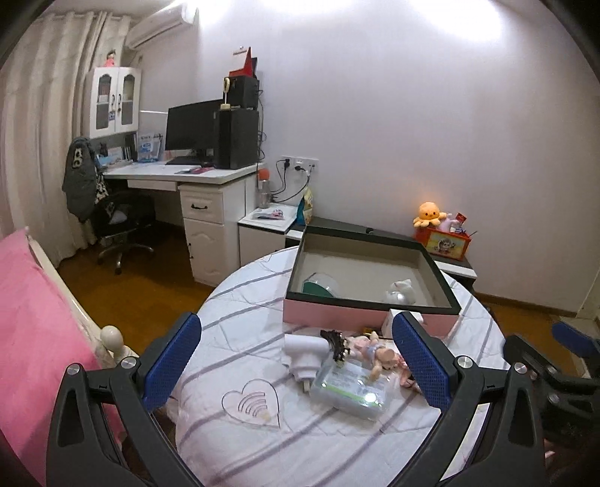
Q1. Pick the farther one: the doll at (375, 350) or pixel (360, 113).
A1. Pixel (360, 113), by depth.

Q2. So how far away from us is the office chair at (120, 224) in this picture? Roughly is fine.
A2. Close to 1.4 m.

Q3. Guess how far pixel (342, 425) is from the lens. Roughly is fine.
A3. Around 0.2 m.

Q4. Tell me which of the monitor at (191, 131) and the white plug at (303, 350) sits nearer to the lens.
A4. The white plug is the nearer one.

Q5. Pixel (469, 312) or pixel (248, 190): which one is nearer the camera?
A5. It looks like pixel (469, 312) is nearer.

